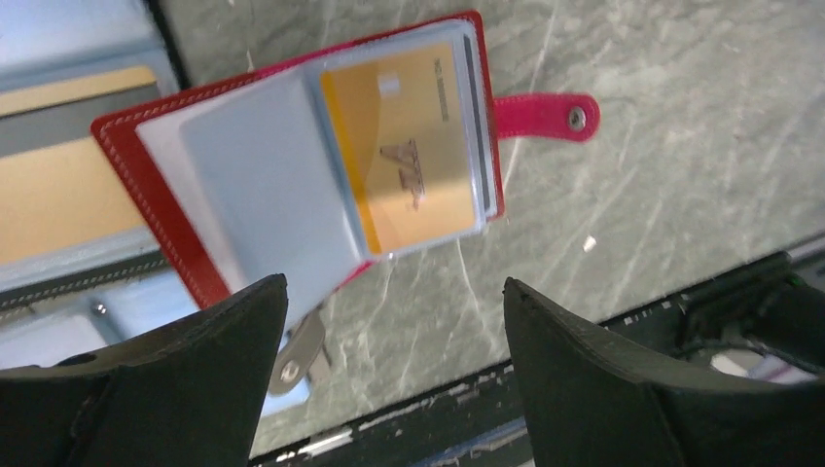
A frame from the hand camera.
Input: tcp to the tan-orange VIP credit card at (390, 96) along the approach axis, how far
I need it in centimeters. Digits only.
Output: 7.1
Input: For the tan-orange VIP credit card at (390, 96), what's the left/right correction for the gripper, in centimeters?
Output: 0.3 left
